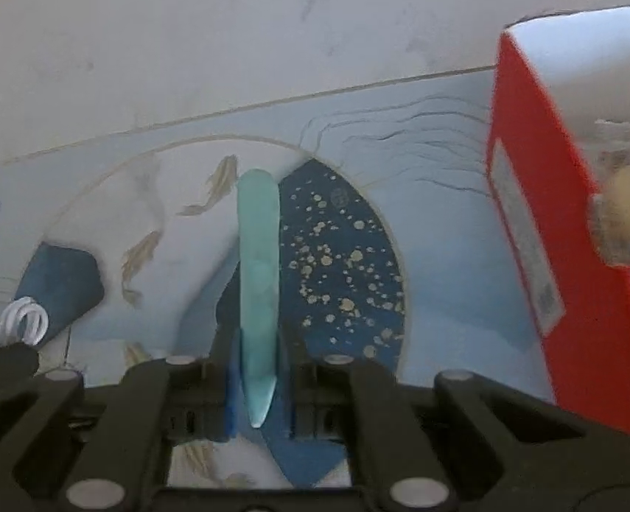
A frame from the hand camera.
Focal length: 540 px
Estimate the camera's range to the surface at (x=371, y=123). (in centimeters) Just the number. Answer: 33.7
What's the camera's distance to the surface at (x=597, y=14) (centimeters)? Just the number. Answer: 21.1
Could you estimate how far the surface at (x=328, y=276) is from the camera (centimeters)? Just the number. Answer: 29.3
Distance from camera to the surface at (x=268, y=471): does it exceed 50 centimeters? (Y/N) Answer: N
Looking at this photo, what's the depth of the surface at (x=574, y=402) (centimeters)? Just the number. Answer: 22.0
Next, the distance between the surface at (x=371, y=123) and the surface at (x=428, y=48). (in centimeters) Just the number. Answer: 7.9
